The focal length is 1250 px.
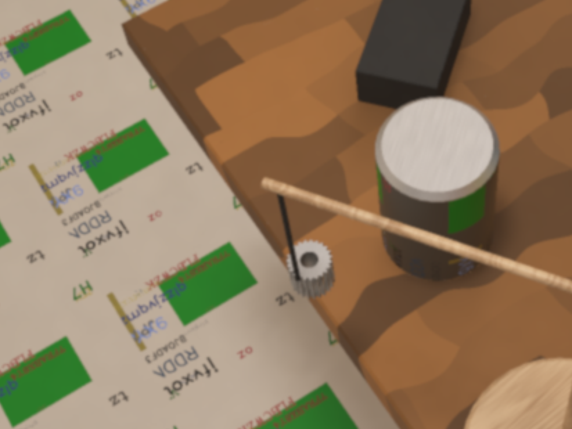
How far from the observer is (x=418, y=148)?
736mm

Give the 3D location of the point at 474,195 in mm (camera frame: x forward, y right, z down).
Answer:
(727, 110, -11)

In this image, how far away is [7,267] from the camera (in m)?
1.59

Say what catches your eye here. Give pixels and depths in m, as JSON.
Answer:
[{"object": "box", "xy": [413, 39], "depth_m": 0.869}, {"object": "gear", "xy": [312, 269], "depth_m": 0.674}]

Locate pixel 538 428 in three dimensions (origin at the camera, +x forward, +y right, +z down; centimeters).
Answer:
(74.2, 15.0, 12.8)

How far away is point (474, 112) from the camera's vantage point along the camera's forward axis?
29.33 inches

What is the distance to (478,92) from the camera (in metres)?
0.89

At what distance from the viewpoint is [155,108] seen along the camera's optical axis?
1687 mm

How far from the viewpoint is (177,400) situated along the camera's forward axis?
4.832 feet

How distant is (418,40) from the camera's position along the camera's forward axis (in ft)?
2.85

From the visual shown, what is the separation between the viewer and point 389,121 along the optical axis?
0.75 metres
